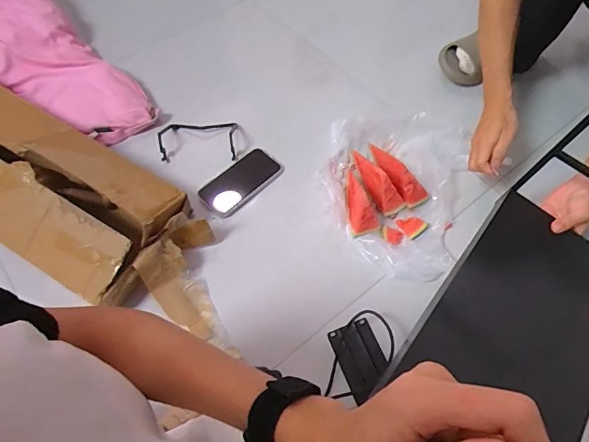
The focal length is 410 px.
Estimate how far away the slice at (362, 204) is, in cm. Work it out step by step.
Edge pixels: (348, 171), (369, 233)
Real size: about 11.8 cm
Size in pixels = sqrt((369 - 348)^2 + (233 - 171)^2) = 65 px
Distance from the camera = focal length * real size / size in pixels = 410 * 11.8 / 65 = 74.4 cm
